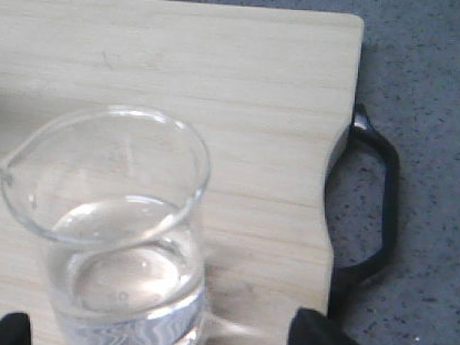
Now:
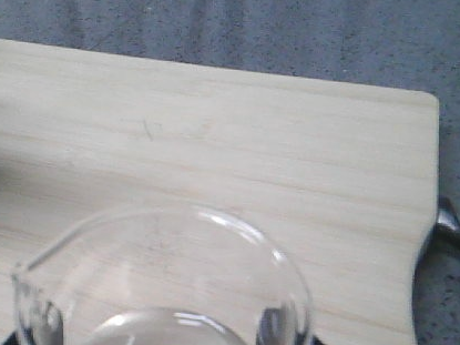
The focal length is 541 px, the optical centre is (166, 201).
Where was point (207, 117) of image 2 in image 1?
[160, 46]
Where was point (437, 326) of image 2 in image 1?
[349, 207]
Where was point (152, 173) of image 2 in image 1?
[112, 98]
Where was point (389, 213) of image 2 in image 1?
[312, 119]
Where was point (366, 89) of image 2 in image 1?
[302, 14]
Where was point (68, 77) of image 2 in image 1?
[31, 16]
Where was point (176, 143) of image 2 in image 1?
[133, 71]
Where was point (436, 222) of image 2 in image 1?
[351, 124]
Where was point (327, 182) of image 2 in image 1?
[263, 97]
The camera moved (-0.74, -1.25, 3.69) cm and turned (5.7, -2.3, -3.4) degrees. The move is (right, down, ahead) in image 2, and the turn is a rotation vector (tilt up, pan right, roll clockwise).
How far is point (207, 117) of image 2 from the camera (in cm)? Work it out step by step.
Match in image 1: (160, 46)
Lens distortion: small
With the camera's turn undone = (160, 46) rotated by (-5.7, 2.3, 3.4) degrees = (189, 103)
Parallax in x = 189 - 207 = -18 px
Pixels from centre = 189 - 166 = 23 px
Depth = (focal length · move right - pixels from centre · move ahead) / parallax = (541 · (-0.74) - 23 · 3.69) / (-18) = (-400.34 - 84.87) / (-18) = -485.21 / (-18) = 27.0 cm
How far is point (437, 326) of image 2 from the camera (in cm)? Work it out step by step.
Match in image 1: (349, 207)
Lens distortion: small
With the camera's turn undone = (349, 207) rotated by (-5.7, 2.3, 3.4) degrees = (373, 273)
Parallax in x = 373 - 437 = -64 px
Pixels from centre = 373 - 166 = 207 px
Depth = (focal length · move right - pixels from centre · move ahead) / parallax = (541 · (-0.74) - 207 · 3.69) / (-64) = (-400.34 - 763.83) / (-64) = -1164.17 / (-64) = 18.2 cm
